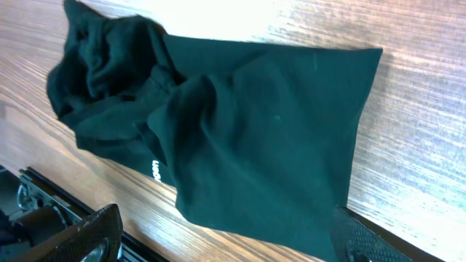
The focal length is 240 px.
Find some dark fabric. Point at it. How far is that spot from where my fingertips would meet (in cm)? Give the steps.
Where the fingertips would meet: at (230, 217), depth ≈ 9.5 cm
Dark fabric: at (238, 111), depth ≈ 19.3 cm
Forward = object depth − fingertip depth = 19.3 − 9.5 = 9.8 cm
Right of the fingertips ≈ 0.6 cm
Down from the fingertips ≈ -5.0 cm
Total distance = √(forward² + right² + down²) = √(9.8² + 0.6² + (-5.0)²) = 11.0 cm
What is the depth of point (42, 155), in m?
0.460
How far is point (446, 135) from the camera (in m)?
0.176
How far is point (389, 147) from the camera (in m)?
0.195
